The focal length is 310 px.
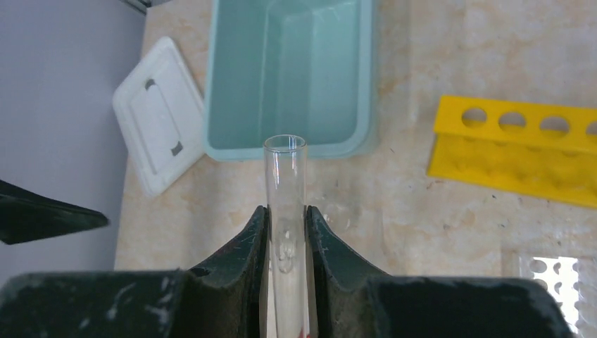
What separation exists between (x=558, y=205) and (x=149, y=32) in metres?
0.813

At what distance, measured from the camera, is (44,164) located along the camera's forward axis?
0.586 meters

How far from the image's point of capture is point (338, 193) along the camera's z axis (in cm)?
44.6

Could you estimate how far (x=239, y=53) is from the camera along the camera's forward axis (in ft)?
1.419

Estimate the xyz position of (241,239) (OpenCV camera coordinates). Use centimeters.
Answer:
(-1.9, 2.3, 10.0)

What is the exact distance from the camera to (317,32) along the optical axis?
19.24 inches

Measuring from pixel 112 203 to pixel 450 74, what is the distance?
0.735m

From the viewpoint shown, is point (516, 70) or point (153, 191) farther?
point (153, 191)

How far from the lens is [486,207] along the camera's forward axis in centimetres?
35.9

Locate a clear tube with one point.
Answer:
(286, 172)

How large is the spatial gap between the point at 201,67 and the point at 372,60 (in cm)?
42.0

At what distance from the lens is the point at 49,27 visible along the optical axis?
0.585 m

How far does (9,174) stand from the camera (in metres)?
0.540

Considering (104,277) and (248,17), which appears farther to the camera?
(248,17)

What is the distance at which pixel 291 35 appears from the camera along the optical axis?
1.673ft

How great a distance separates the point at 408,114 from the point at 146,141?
0.533 m

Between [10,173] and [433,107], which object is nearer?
[433,107]

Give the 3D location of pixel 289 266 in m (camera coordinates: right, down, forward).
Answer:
(-0.004, 0.045, 0.143)
